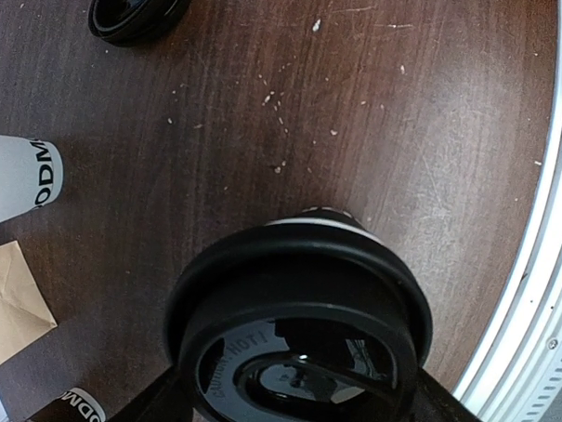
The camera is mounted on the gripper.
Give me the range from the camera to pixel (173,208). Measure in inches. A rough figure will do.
9 in.

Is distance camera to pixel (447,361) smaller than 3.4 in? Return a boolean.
False

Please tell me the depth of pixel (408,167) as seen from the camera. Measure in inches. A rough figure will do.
8 in.

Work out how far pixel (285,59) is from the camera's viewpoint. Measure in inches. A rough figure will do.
8 in.

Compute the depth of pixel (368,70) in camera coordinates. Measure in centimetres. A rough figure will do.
19 cm.

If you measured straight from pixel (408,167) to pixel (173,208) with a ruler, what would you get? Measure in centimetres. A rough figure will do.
17 cm.

